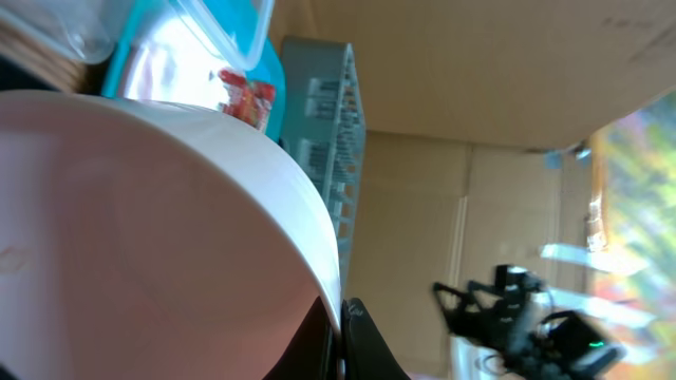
(1) Find the depth of pixel (410, 62). Report lengths in millimetres. Roughly is fine.
Solution: 793 mm
(2) distance pixel (506, 169) and pixel (410, 62)
Report lengths in millimetres. Roughly is fine.
Solution: 615 mm
(3) Estimate how far from the lens pixel (582, 153) is. Report lengths in millimetres. Roughly is fine.
Solution: 1176 mm
(4) How much extra depth does pixel (506, 169) have over pixel (85, 24) (millimetres)? Roughly is fine.
Solution: 998 mm
(5) Which is at less depth: pixel (568, 224) or pixel (206, 225)?
Solution: pixel (206, 225)
(6) Any idea how far pixel (624, 79) is from pixel (582, 153) (millimetres)? Roughly is fine.
Solution: 504 mm
